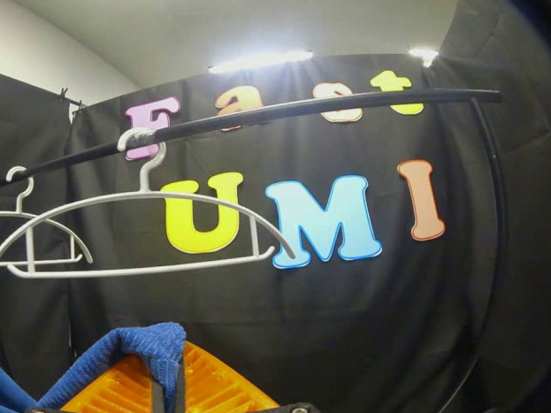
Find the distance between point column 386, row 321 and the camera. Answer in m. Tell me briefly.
Seen from the camera, point column 386, row 321 lies at a depth of 0.77 m.

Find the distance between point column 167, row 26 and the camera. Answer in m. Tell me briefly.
Seen from the camera, point column 167, row 26 lies at a depth of 1.92 m.

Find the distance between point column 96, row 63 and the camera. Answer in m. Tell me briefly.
Seen from the camera, point column 96, row 63 lies at a depth of 2.12 m.

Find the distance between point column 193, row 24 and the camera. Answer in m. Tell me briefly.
Seen from the camera, point column 193, row 24 lies at a depth of 1.98 m.

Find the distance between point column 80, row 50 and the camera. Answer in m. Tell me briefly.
Seen from the camera, point column 80, row 50 lies at a depth of 1.84 m.

